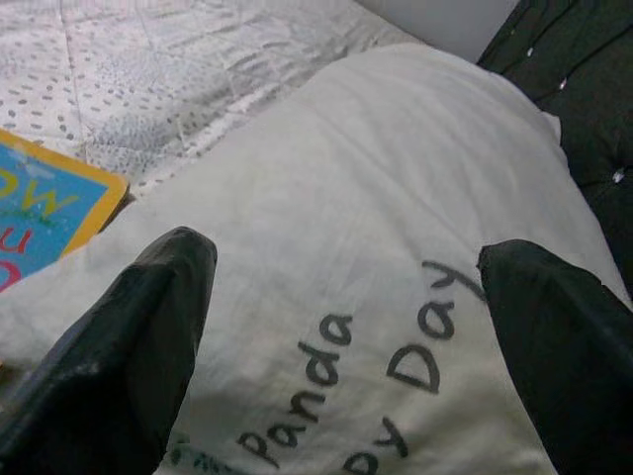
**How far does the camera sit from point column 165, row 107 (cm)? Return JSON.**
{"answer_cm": 45.7}

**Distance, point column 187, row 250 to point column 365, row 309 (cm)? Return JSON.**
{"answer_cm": 11.6}

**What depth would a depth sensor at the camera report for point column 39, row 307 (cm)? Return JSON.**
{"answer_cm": 19.5}

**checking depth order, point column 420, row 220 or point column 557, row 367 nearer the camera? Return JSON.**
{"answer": "point column 557, row 367"}

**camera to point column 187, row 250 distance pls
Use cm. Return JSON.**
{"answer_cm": 8.5}

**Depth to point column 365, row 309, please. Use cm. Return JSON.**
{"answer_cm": 18.5}

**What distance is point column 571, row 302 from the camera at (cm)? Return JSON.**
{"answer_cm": 6.9}

